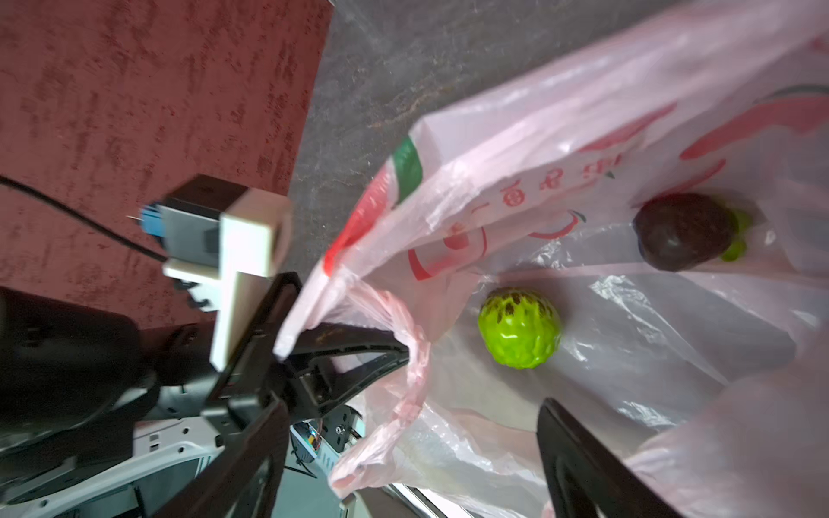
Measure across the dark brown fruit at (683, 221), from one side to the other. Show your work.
Physical size ≈ 5.4 cm
Edge pixels: (677, 194), (695, 266)
Size in pixels = √((695 − 677)² + (266 − 194)²) = 74 px
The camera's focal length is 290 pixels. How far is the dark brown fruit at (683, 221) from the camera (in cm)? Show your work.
Distance from the camera = focal length × physical size / size in pixels = 290 × 5.4 / 74 = 21.2 cm
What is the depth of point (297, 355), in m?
0.17
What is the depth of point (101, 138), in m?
0.46
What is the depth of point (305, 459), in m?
0.49
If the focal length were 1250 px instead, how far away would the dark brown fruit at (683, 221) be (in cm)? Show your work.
Distance from the camera = focal length × physical size / size in pixels = 1250 × 5.4 / 74 = 91.2 cm
